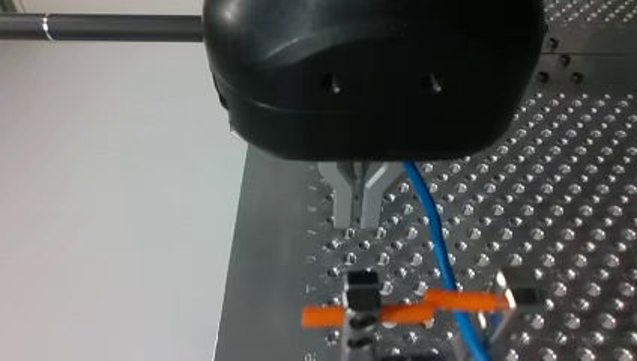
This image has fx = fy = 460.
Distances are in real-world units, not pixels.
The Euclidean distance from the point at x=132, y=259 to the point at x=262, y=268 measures 10 cm.
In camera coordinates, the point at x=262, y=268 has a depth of 27 cm.
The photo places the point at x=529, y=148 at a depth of 35 cm.
